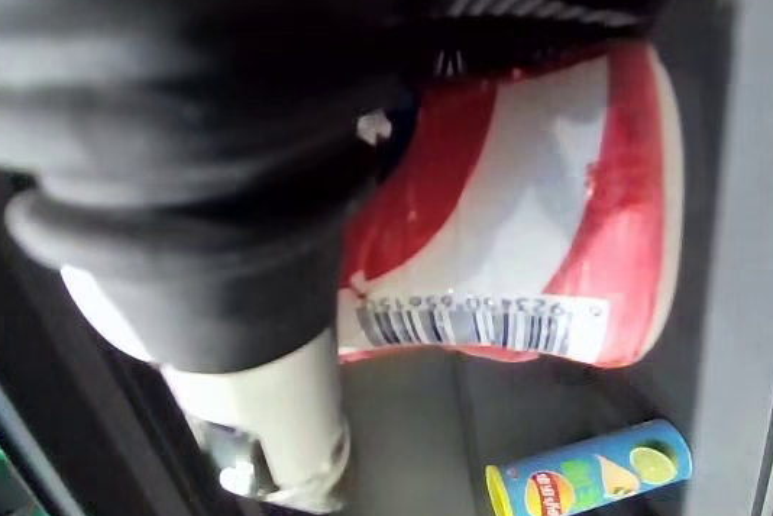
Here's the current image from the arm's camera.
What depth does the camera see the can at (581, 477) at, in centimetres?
roughly 46.7 cm
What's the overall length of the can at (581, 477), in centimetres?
roughly 21.7 cm
